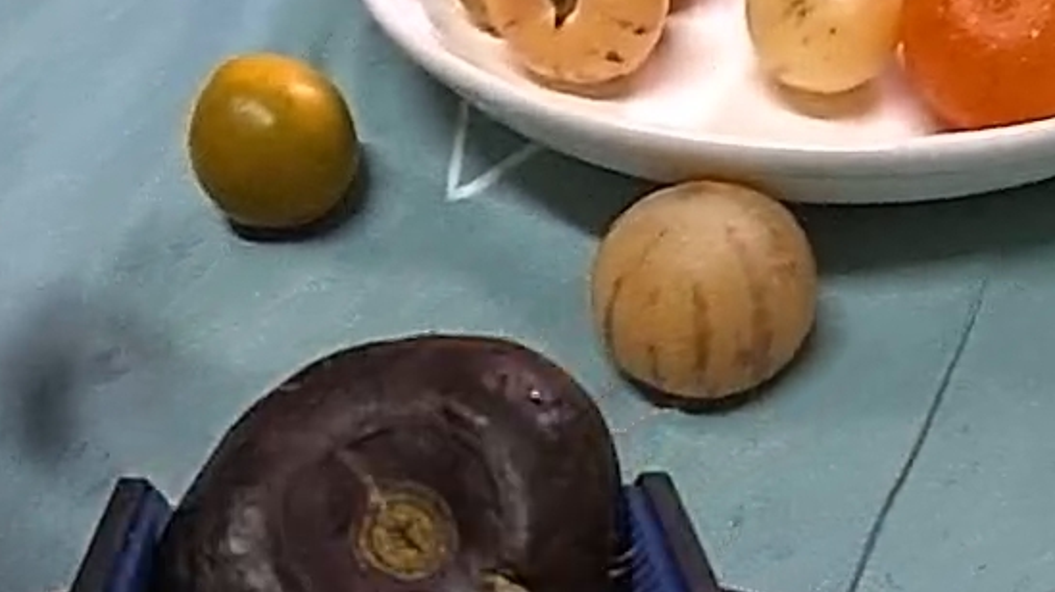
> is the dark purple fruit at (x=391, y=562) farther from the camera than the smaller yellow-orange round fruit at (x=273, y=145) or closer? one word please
Closer.
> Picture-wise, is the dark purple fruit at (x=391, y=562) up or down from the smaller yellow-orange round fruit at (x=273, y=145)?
Down.
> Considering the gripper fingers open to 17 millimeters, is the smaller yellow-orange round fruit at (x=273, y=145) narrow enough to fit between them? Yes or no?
No.
